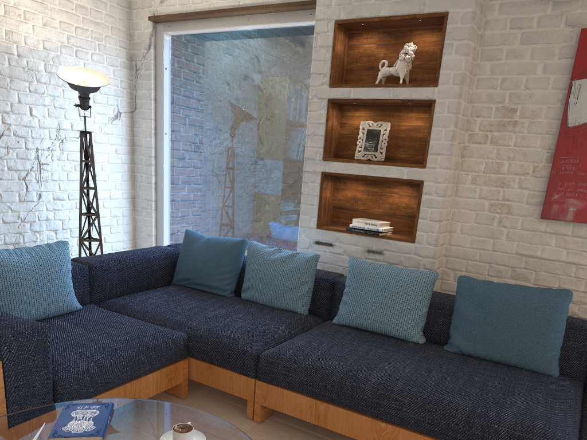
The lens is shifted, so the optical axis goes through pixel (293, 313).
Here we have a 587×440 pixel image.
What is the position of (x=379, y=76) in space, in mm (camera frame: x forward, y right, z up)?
(2995, 517, 1419)

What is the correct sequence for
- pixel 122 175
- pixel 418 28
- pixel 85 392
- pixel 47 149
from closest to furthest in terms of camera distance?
1. pixel 85 392
2. pixel 418 28
3. pixel 47 149
4. pixel 122 175

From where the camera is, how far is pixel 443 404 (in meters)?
2.08

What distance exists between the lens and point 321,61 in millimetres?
3102

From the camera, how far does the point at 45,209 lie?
3.75 metres

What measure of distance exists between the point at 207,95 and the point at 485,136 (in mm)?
2181

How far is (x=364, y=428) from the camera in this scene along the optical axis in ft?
7.44

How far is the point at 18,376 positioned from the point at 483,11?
9.66 ft

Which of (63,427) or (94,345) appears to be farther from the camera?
(94,345)

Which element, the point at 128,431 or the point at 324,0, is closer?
the point at 128,431

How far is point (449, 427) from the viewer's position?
2035 millimetres

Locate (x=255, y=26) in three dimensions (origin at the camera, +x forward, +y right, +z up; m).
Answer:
(3.52, -0.26, 2.03)

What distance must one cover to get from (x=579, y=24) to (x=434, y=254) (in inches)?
53.1

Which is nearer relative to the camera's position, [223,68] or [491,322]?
[491,322]

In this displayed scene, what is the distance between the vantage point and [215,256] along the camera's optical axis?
335 centimetres

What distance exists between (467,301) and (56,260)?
2.16m

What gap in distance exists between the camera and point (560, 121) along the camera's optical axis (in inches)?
105

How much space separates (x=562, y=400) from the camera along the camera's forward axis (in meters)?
2.16

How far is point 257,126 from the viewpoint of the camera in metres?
3.75

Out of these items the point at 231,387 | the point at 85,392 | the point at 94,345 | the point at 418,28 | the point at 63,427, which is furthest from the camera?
the point at 418,28

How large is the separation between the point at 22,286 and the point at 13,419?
3.39 feet

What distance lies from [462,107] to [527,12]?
0.55 meters

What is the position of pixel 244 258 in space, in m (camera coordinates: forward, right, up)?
(3.46, -0.34, 0.38)
